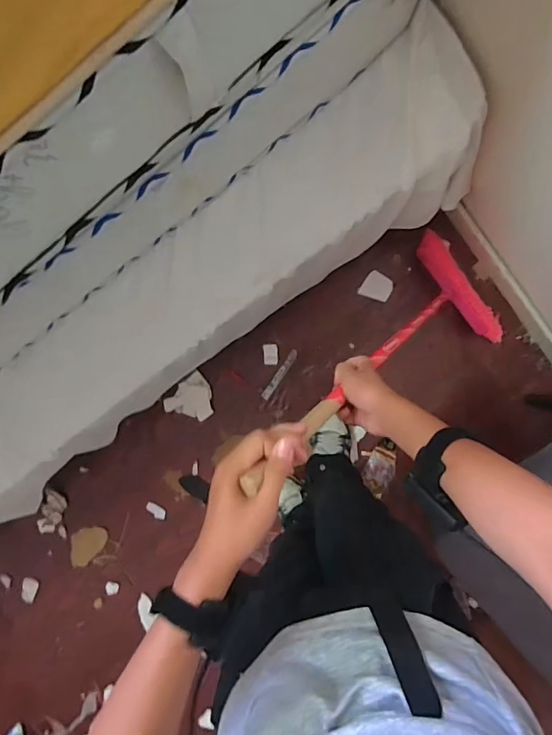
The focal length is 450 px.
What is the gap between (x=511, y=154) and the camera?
935 mm

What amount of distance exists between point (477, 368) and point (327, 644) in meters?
0.956

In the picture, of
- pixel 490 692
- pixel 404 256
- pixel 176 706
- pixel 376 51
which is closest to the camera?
pixel 176 706

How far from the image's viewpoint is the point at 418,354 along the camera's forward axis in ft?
4.195

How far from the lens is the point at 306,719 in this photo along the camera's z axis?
0.408m

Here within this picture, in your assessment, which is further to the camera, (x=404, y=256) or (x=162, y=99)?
(x=404, y=256)

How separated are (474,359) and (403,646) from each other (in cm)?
95.4

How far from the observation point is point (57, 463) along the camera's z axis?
3.700 ft

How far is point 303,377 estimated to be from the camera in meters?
1.286

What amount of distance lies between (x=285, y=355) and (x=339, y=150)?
1.923 feet

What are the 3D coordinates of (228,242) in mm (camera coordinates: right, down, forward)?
(-93, -245, 883)

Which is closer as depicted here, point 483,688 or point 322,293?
point 483,688

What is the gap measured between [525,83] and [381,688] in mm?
956

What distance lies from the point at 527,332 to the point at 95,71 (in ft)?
3.873

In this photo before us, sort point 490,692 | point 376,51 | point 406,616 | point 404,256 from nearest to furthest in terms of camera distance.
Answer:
point 490,692 → point 406,616 → point 376,51 → point 404,256

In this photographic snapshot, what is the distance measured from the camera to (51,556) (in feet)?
4.454

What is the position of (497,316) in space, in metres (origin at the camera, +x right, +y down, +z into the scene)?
(0.605, -0.138, 1.221)

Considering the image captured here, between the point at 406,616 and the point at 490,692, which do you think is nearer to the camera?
the point at 490,692

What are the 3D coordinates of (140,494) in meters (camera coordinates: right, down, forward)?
(-0.402, 0.374, 1.324)

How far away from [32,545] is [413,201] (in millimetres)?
1409

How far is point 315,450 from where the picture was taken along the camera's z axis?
3.932 feet

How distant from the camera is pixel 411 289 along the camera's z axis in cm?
123.6

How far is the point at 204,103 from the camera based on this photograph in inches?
22.23
